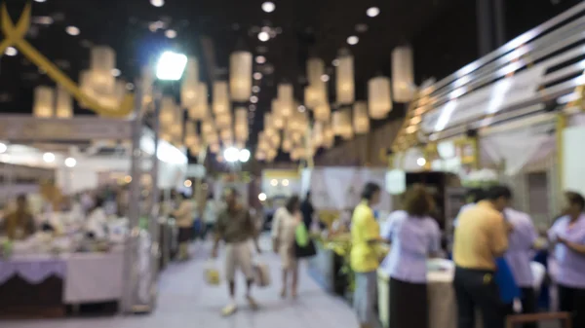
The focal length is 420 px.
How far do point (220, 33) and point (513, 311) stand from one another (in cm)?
686

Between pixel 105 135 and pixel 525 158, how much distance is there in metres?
4.67

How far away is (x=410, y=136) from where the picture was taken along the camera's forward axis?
6.40 meters

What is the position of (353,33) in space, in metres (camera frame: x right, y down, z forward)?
(1.17, -2.51, 8.05)

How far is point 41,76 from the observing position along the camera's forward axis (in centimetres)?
1101

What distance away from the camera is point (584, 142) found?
353 centimetres

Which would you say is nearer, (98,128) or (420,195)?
(420,195)

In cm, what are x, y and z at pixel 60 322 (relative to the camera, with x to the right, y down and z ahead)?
(-258, 177, 467)

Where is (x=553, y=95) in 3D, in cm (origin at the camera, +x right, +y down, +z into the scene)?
(239, -63, 384)

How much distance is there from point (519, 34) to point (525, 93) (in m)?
1.48

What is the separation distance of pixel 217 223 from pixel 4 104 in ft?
38.0

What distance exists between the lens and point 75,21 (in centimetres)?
762

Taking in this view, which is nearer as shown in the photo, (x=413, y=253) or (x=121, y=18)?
(x=413, y=253)

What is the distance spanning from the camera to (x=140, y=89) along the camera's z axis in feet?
17.2

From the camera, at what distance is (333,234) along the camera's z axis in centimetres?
689

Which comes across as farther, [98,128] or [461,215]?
[98,128]

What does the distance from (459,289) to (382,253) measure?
60.7 inches

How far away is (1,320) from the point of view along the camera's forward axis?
4723mm

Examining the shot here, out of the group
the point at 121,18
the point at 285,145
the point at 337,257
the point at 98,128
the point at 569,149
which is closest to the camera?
the point at 569,149

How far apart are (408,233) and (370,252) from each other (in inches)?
26.7

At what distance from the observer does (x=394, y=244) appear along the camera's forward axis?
338cm

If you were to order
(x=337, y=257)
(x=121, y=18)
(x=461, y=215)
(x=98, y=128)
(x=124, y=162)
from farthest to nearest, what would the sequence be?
(x=124, y=162) > (x=121, y=18) > (x=337, y=257) > (x=98, y=128) > (x=461, y=215)

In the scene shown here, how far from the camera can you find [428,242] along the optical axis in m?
3.26
